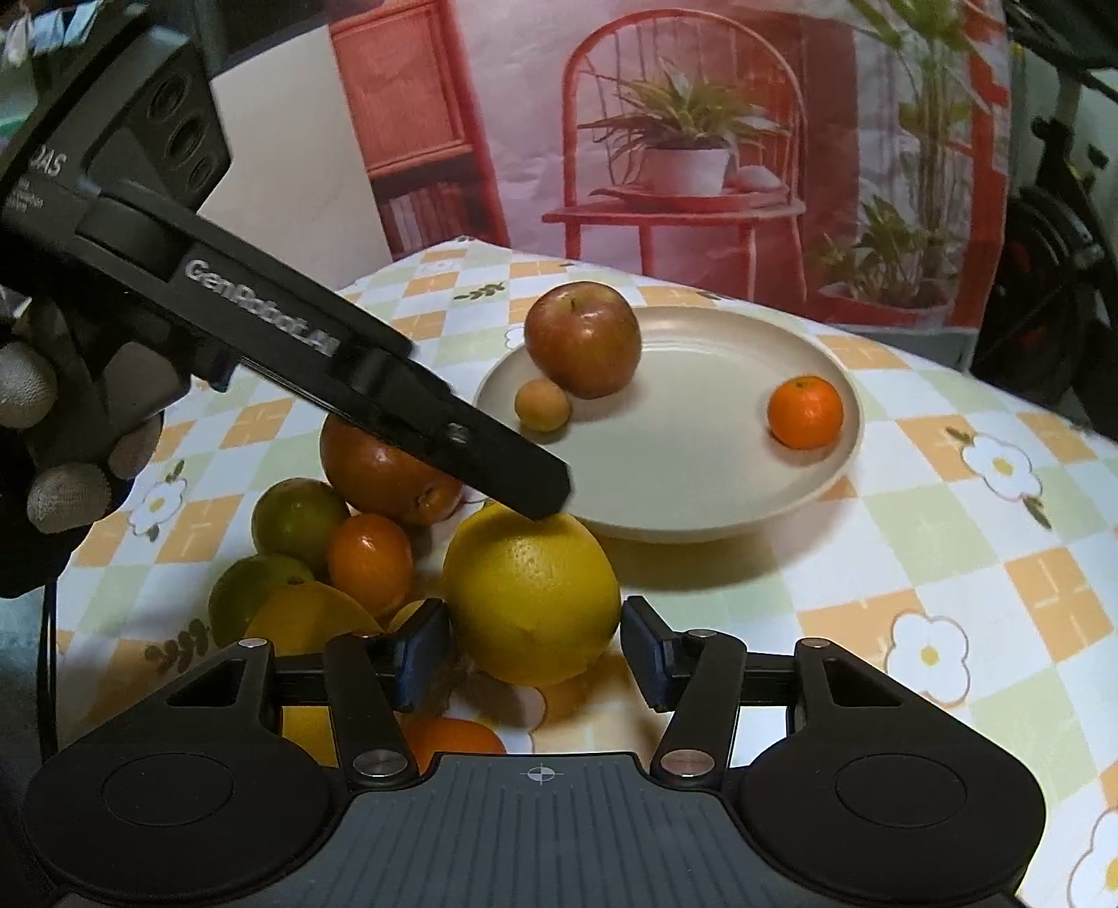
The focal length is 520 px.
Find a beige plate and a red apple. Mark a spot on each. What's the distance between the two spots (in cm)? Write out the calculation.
Beige plate: at (677, 458), depth ≈ 24.3 cm
Red apple: at (580, 329), depth ≈ 25.4 cm
Gap in the image plane ≈ 8.0 cm
Depth gap = 25.4 - 24.3 = 1.1 cm
Straight-line distance = sqrt(gap in the image plane^2 + depth gap^2) = sqrt(8.0^2 + 1.1^2) = 8.1 cm
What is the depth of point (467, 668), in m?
0.18
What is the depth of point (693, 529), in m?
0.18
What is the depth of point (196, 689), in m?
0.07
